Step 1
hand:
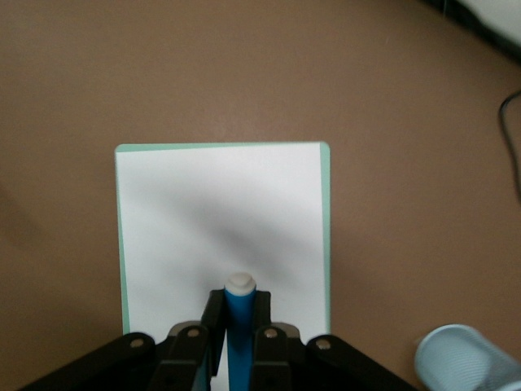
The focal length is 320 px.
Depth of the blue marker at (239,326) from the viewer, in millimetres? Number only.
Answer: 154
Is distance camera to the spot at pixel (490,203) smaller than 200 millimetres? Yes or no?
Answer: No.
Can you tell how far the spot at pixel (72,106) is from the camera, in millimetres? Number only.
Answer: 320
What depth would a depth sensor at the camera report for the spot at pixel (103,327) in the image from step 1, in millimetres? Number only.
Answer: 335
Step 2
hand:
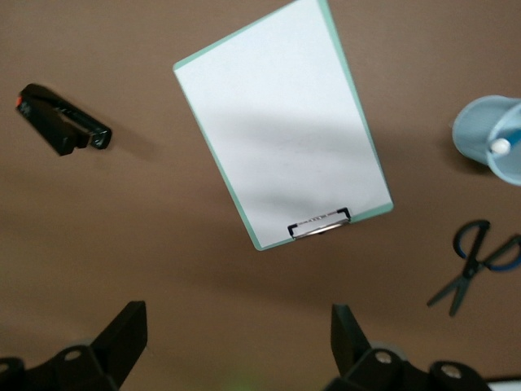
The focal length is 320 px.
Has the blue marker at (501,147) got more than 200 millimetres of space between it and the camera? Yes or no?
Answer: Yes.
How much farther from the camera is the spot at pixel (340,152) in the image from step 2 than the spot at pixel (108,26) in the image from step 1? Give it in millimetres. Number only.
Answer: 128
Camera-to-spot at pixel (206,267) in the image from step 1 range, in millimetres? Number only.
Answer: 333
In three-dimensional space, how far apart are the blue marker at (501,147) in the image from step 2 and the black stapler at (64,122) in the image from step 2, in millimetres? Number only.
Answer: 533
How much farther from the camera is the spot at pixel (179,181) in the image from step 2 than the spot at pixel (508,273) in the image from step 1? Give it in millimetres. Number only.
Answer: 157
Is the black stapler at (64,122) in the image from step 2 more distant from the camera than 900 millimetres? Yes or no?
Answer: No.
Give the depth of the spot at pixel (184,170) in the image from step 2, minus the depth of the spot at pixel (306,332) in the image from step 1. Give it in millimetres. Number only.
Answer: 154
